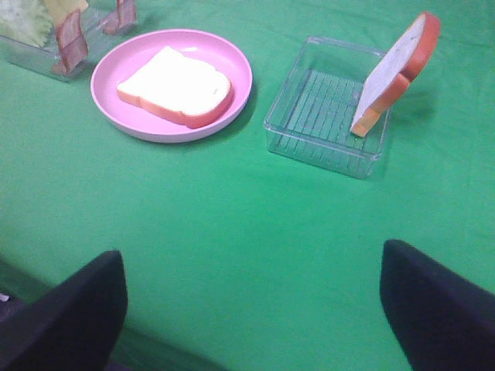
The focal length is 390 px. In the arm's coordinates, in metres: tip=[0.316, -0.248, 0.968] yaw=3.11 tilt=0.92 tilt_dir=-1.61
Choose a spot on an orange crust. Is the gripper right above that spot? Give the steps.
Orange crust: pixel (427, 44)
Where the gripper would land: (237, 362)
Offset right in the image ≈ 0.189 m
Offset up in the image ≈ 0.283 m
Image right, in the arm's axes = (cos(yaw), sin(yaw)) = (cos(3.11), sin(3.11)) = (-1.000, 0.032)
Image up, in the arm's axes = (-sin(yaw), cos(yaw)) = (-0.032, -1.000)
Move = offset right × image right + offset up × image up = 0.189 × (-1.000, 0.032) + 0.283 × (-0.032, -1.000) = (-0.198, -0.277) m
New position = tip + move = (0.316, -0.248) + (-0.198, -0.277) = (0.118, -0.525) m
Distance to move = √((-0.198)² + (-0.277)²) = 0.340 m
Lined up (within 0.02 m)? 0.340 ≥ 0.02, so no
